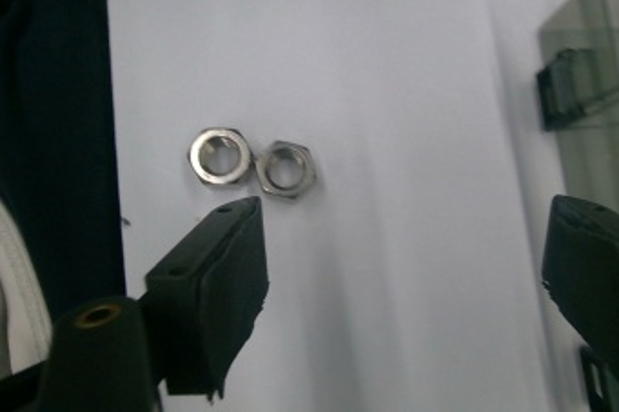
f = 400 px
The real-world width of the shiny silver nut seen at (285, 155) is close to 2.1 cm.
